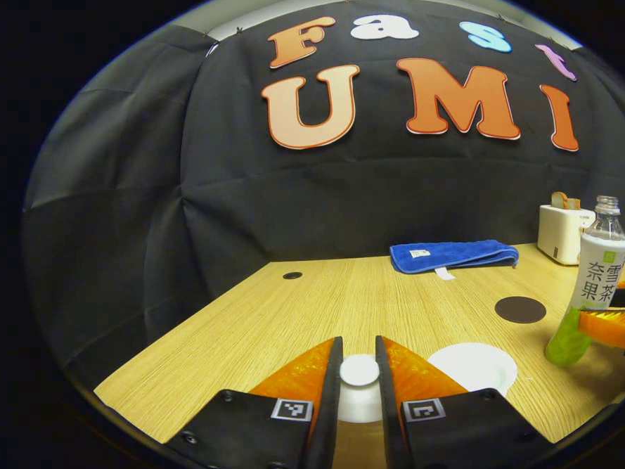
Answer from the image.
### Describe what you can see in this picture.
My gripper holds a small white round object over a light wooden table with a few items on it, in front of a black cloth backdrop with colourful letters.

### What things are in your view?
Table, bottle, blue towel, toaster, round patches, letters, black backdrop

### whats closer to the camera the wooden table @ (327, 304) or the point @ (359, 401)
The point @ (359, 401), by the look of it.

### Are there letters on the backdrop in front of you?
Yes, there are.

